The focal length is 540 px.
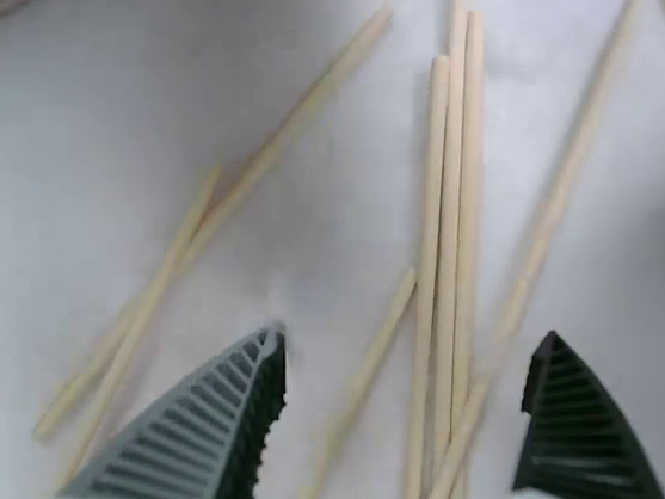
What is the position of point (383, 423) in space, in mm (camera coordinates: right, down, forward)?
(18, 59, 186)

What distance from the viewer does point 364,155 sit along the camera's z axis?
180mm

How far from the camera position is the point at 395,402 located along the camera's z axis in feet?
0.608

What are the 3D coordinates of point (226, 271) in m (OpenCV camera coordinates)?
(-0.038, 0.008, 0.190)

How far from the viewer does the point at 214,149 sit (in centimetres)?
18.7

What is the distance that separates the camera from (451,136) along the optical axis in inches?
6.93

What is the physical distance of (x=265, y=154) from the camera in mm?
185

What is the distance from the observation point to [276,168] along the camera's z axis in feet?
0.606

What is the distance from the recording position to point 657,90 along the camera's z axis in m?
0.167

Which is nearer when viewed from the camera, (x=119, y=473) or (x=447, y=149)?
(x=119, y=473)

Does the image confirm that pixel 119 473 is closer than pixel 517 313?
Yes

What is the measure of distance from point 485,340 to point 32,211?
0.168m

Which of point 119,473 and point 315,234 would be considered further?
point 315,234

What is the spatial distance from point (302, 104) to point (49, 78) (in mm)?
94

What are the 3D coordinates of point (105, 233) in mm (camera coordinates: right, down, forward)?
(-83, -6, 195)

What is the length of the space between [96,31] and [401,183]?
12.1 centimetres

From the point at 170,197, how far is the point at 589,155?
5.50 inches

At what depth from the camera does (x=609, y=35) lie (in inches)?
6.59

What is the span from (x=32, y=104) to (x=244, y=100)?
8.0cm

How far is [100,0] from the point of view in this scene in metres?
0.188

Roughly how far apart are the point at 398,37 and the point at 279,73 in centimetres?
4.1
